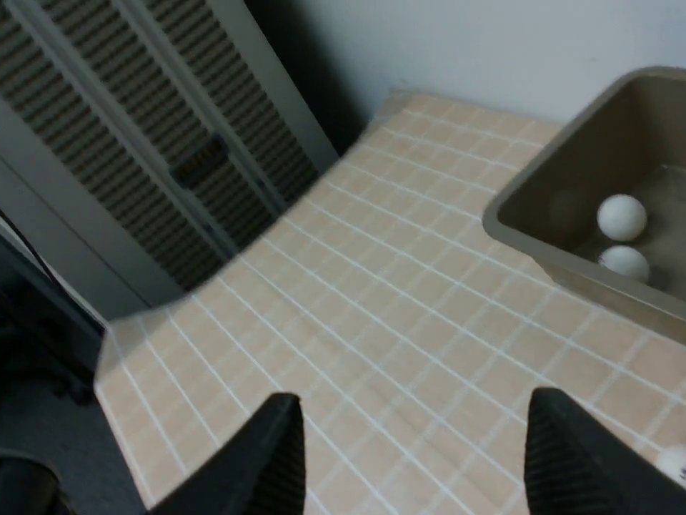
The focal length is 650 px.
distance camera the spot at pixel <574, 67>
26.2 inches.

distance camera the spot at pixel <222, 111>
41.4 inches.

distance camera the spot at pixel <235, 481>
3.3 inches.

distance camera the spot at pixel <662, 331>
19.0 inches.

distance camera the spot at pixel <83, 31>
36.0 inches.

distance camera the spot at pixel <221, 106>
41.3 inches.

